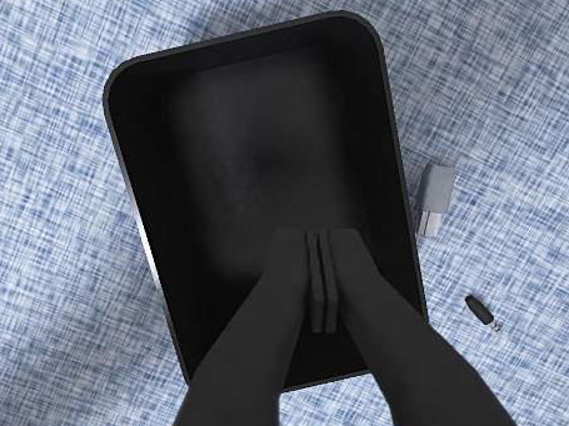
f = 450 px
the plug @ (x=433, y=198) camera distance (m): 0.26
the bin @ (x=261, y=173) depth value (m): 0.26
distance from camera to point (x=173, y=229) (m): 0.23
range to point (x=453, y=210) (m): 0.28
